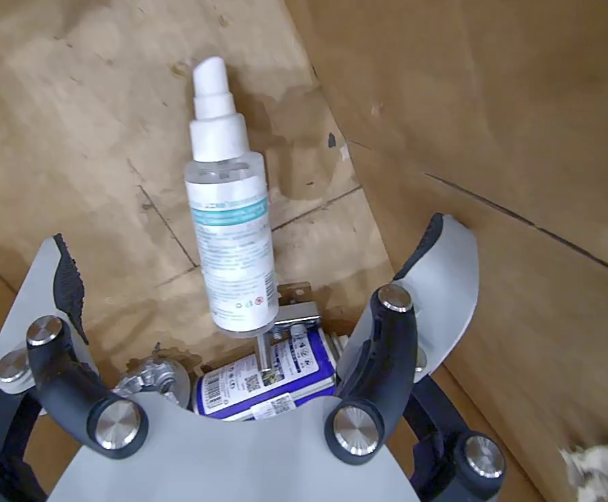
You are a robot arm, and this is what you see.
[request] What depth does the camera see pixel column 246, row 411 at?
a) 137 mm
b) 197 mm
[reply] b)
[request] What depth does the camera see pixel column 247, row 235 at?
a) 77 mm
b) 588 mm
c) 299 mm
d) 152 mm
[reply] d)
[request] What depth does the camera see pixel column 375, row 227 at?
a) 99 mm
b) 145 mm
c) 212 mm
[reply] c)
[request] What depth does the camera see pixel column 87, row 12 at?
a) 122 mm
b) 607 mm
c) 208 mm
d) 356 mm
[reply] a)
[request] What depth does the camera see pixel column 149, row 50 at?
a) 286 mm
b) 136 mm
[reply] b)
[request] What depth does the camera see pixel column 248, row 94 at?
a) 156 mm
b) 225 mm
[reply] a)
